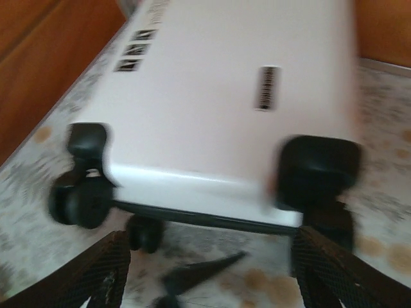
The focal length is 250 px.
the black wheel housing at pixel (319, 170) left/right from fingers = Right: 8.7 cm
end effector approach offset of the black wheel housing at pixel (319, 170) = 10.0 cm
